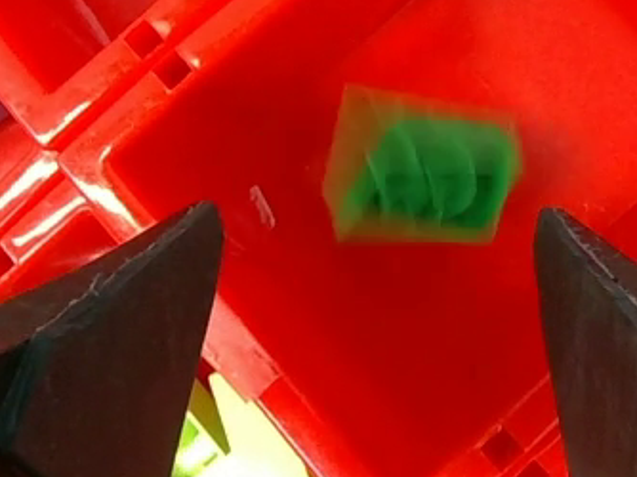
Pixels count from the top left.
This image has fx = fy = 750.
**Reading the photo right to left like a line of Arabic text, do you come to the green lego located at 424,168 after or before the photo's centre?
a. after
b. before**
b

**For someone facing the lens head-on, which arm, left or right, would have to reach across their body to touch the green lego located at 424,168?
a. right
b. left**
a

